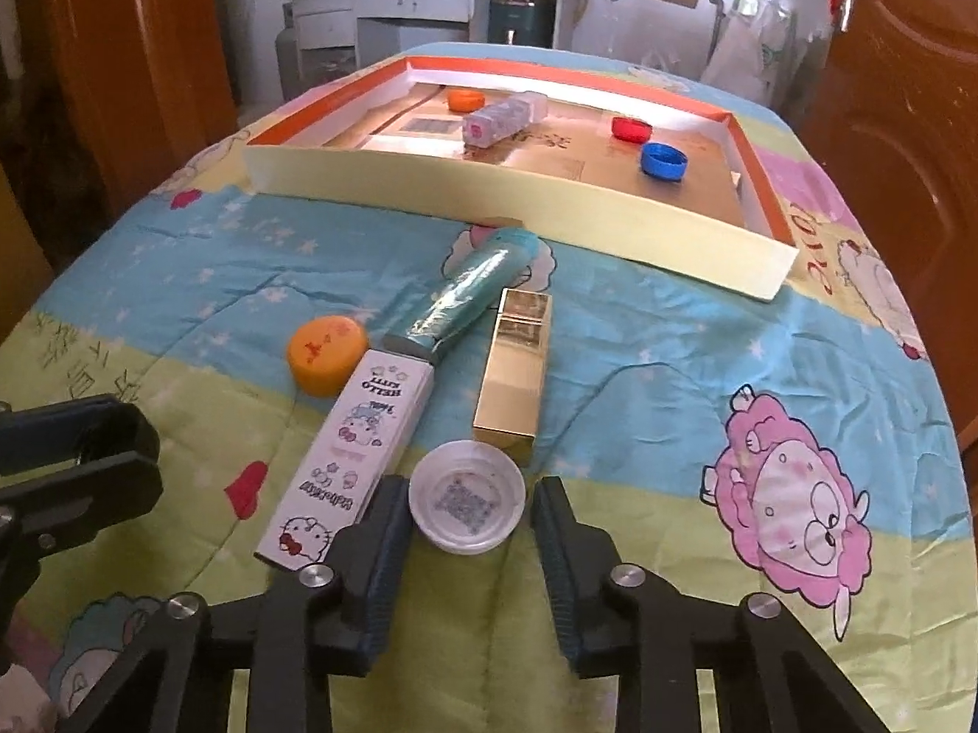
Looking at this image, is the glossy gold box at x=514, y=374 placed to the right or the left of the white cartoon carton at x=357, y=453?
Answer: right
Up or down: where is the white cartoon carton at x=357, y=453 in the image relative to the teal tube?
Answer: down
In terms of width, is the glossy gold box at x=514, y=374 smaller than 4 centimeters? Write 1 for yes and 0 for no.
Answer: 1
